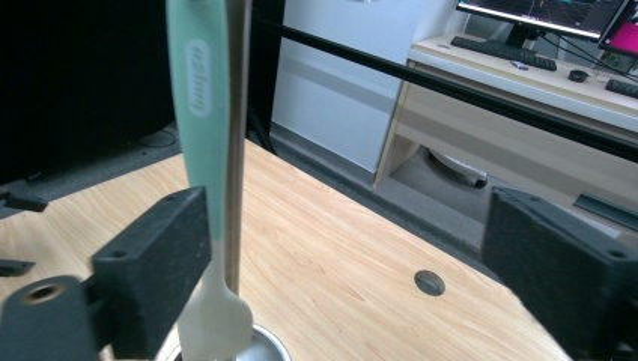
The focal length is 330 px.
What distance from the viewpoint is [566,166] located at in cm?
121.5

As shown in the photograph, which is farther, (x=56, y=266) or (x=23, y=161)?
(x=23, y=161)

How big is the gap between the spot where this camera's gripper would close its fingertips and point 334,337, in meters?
0.366

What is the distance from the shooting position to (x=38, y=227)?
497mm

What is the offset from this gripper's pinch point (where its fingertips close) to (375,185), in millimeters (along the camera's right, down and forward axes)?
(301, 24, 1668)

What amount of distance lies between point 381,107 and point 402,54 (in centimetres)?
27.2

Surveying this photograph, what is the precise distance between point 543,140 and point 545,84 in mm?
213

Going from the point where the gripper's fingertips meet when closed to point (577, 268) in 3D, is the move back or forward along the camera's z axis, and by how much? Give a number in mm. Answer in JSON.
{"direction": "back", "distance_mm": 47}

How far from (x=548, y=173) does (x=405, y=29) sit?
802mm

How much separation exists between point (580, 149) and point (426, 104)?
587mm

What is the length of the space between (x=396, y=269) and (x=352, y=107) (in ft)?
4.136

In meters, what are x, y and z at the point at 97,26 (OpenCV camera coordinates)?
(-0.909, -0.633, 1.333)

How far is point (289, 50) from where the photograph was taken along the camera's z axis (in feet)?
5.862

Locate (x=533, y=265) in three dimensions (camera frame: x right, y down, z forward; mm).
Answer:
(51, 20, 77)

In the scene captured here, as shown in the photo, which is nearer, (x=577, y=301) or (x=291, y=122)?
(x=577, y=301)

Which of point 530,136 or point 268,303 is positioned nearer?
point 268,303

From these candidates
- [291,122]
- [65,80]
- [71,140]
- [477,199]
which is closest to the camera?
[65,80]

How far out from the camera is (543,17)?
133.7cm

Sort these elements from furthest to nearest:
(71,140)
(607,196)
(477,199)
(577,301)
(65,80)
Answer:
1. (477,199)
2. (71,140)
3. (65,80)
4. (607,196)
5. (577,301)

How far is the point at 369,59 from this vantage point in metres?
1.171

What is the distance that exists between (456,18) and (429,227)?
106.1 centimetres

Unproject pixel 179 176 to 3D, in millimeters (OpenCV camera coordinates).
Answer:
(-272, -7, 642)

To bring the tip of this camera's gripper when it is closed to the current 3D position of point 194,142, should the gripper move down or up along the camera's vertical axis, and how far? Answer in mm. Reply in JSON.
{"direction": "up", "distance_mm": 20}

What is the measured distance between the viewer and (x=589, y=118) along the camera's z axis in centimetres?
108.3

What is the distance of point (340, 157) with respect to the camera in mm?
1853

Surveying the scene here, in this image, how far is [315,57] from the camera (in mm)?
1703

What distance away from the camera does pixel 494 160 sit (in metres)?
1.370
